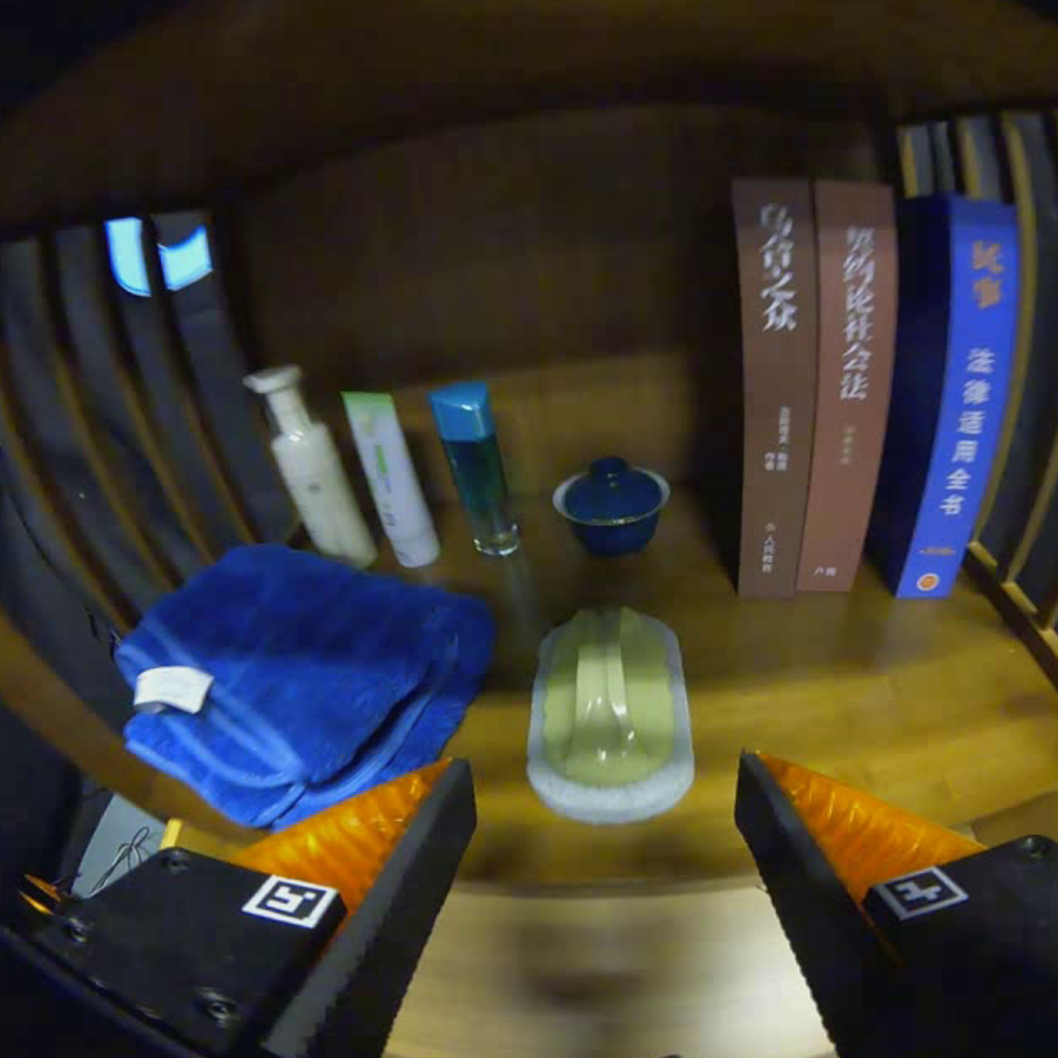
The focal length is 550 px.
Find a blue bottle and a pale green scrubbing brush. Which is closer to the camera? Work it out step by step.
Blue bottle: at (477, 467), depth ~ 34.4 cm
Pale green scrubbing brush: at (610, 711), depth ~ 20.4 cm
Depths: 20.4 < 34.4
Closer to the camera: pale green scrubbing brush
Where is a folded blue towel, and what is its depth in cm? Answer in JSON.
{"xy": [299, 677], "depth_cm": 21.7}
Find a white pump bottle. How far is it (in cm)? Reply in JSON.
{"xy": [308, 467], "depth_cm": 33.3}
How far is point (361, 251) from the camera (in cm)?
32.6
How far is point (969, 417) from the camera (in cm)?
22.3
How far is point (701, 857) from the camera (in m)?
0.190
